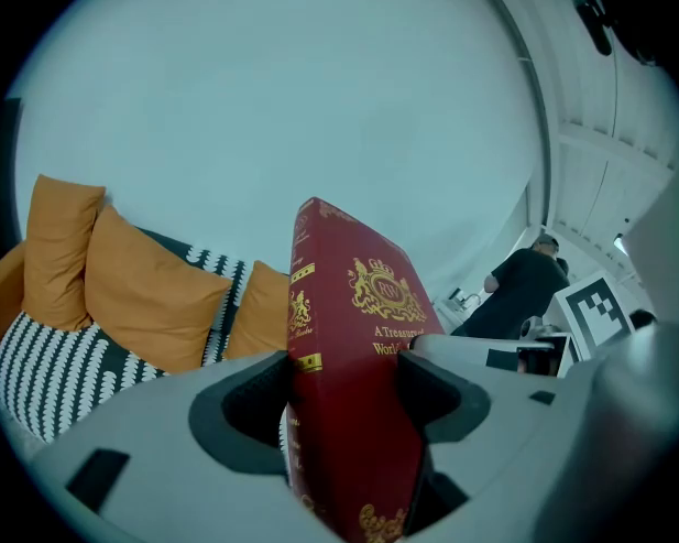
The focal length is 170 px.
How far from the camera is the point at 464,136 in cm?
54.2

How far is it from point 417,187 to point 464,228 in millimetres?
552

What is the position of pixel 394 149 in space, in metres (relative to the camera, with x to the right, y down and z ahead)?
(0.202, -0.454, 0.517)

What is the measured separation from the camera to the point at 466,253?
42.52 inches

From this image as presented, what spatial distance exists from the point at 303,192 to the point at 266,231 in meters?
0.185

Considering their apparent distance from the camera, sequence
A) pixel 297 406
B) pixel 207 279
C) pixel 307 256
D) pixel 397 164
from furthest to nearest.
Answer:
pixel 397 164 → pixel 207 279 → pixel 307 256 → pixel 297 406

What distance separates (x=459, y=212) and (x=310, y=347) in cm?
109.3

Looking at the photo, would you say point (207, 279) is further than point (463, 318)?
No

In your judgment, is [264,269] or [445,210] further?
[445,210]

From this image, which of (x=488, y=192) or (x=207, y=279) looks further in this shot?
(x=488, y=192)

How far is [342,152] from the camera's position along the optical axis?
1.571 feet

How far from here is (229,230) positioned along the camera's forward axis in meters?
0.498

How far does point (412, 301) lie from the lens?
0.434ft

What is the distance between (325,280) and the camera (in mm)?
98

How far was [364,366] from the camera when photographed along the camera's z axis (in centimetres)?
8.1

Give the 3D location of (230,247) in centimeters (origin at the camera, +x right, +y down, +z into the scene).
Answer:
(-38.6, -8.5, 52.9)

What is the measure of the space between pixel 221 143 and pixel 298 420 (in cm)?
61.0

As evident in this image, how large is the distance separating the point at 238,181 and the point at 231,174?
0.094 ft

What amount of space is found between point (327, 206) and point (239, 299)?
0.568 m

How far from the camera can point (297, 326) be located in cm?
8.6

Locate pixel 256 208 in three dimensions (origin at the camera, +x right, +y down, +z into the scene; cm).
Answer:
(-26.9, -20.4, 49.3)

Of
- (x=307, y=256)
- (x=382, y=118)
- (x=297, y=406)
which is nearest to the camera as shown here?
(x=297, y=406)

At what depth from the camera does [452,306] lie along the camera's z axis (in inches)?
48.28
